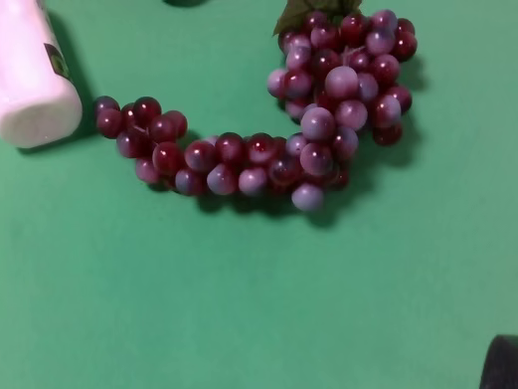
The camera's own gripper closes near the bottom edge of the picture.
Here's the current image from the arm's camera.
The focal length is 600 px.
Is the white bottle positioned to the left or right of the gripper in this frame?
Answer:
Left.
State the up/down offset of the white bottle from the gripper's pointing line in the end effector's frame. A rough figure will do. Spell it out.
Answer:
Twenty millimetres up.
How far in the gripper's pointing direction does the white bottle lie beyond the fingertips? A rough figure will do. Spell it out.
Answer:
Two hundred twenty-two millimetres.
